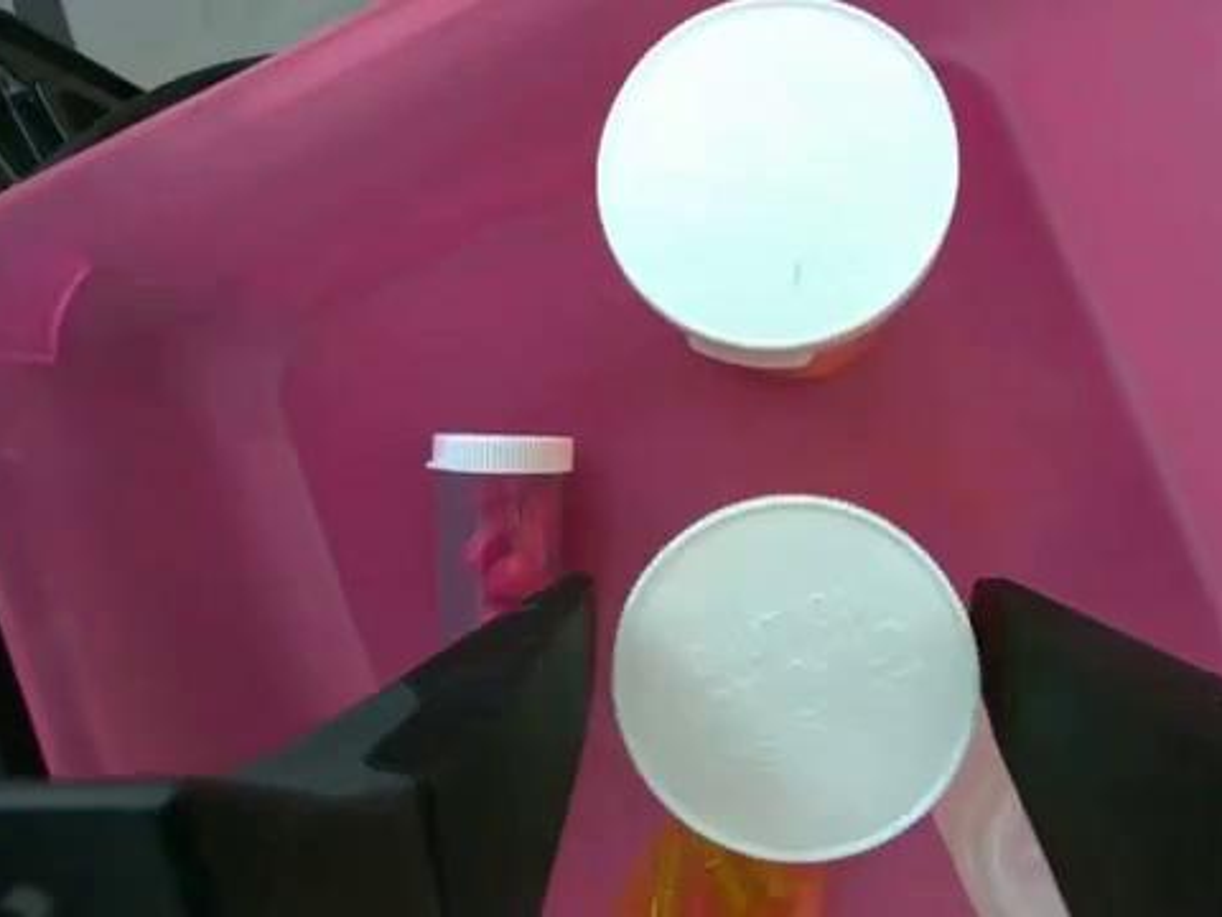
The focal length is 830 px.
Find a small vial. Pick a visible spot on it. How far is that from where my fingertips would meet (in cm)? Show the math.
Where the fingertips would meet: pixel (788, 610), depth ≈ 11.0 cm
Small vial: pixel (497, 520), depth ≈ 16.1 cm
Forward = object depth − fingertip depth = 16.1 − 11.0 = 5.1 cm
Right of the fingertips ≈ -5.2 cm
Down from the fingertips ≈ -0.8 cm
Distance = √(forward² + right² + down²) = √(5.1² + (-5.2)² + (-0.8)²) = 7.3 cm
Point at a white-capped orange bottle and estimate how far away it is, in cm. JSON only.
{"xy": [798, 676], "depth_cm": 9.5}
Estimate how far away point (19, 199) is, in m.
0.120
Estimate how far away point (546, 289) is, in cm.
17.6
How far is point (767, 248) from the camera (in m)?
0.102
